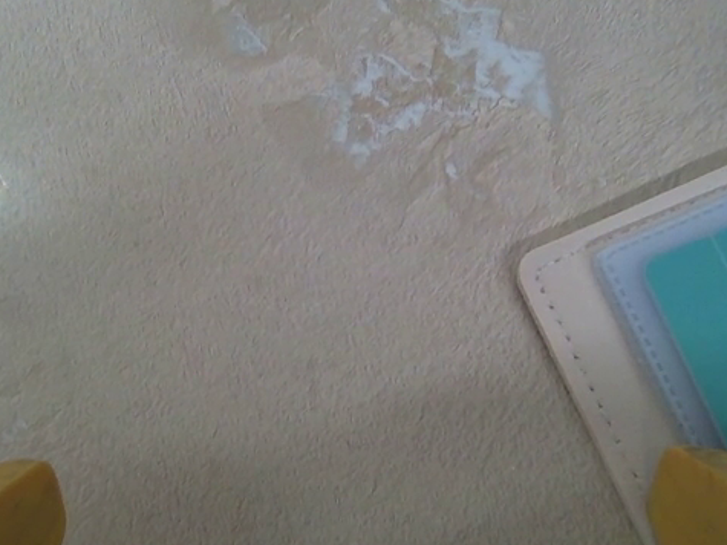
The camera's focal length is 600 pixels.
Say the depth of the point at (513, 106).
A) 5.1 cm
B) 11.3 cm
B
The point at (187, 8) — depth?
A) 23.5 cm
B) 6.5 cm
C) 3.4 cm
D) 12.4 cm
D
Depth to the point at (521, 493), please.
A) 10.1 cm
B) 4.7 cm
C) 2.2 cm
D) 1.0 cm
A
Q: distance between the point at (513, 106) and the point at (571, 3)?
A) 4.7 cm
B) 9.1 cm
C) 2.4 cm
C
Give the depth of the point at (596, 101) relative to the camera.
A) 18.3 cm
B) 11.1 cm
B
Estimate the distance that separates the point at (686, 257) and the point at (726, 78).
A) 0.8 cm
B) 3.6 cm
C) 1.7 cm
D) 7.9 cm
B
